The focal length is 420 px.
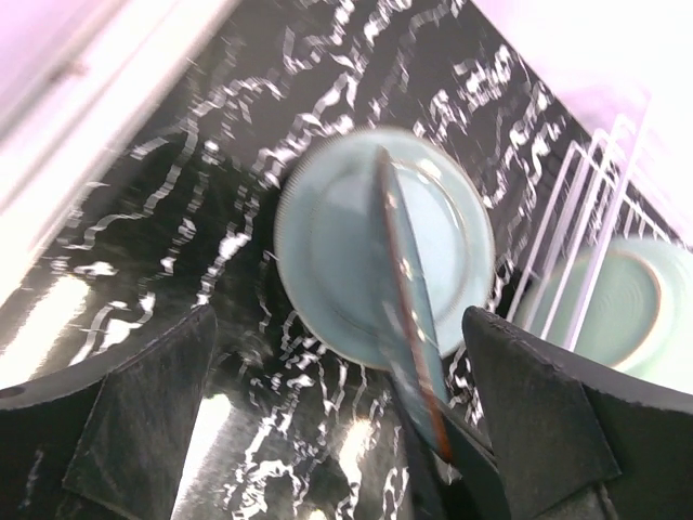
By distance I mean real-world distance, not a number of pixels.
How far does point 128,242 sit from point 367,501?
0.320m

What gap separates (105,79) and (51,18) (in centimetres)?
5.3

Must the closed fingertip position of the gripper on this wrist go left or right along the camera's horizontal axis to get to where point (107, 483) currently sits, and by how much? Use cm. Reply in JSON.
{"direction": "left", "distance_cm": 4.6}

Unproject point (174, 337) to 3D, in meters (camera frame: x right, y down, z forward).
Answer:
(-0.047, 0.020, 0.115)

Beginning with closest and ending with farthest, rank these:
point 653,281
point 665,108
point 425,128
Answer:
point 653,281
point 425,128
point 665,108

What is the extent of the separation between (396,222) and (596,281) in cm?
28.2

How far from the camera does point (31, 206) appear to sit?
30.2 cm

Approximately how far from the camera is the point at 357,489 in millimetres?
400

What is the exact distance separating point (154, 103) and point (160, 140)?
3.0 centimetres

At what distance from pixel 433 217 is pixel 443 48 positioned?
0.679 feet

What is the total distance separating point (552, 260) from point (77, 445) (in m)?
0.559

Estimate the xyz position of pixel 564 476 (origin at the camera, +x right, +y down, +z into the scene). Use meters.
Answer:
(0.044, 0.043, 0.086)

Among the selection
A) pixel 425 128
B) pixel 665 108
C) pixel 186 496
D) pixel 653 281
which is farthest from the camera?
pixel 665 108

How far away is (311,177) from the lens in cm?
35.8

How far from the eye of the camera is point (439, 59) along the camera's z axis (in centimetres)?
47.2

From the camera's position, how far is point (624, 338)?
352mm

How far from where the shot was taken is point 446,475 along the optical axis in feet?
0.738

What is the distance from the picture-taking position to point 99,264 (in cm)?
31.4

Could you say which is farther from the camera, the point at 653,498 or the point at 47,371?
the point at 47,371

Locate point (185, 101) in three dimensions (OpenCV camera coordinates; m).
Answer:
(-0.135, -0.135, 0.348)

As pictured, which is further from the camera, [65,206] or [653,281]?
[653,281]

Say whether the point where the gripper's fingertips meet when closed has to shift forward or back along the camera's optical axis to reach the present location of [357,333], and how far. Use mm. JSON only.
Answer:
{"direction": "forward", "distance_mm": 217}

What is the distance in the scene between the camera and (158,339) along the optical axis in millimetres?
110

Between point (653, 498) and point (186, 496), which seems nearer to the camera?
point (653, 498)

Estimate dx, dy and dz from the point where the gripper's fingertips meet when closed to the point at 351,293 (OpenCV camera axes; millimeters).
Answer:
(5, 7, 230)

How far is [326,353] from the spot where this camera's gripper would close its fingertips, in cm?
25.3

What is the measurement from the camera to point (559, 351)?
4.04 inches
